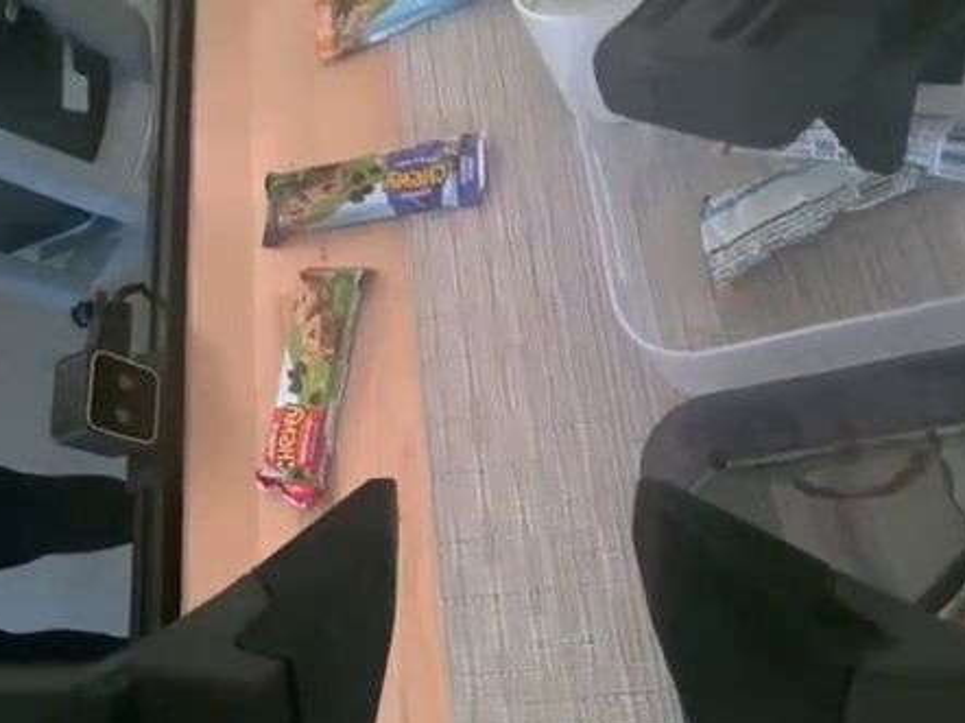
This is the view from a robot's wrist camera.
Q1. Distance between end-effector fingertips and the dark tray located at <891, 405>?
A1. I'd put it at 17.7 cm.

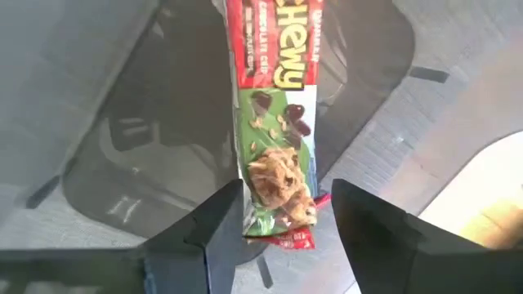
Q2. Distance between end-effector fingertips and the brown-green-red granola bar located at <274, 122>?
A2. I'd put it at 3.3 cm.

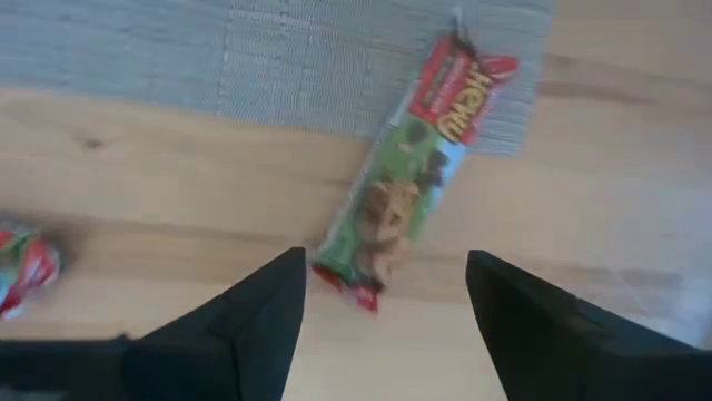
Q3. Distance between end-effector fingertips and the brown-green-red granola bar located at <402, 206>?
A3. I'd put it at 3.8 cm.

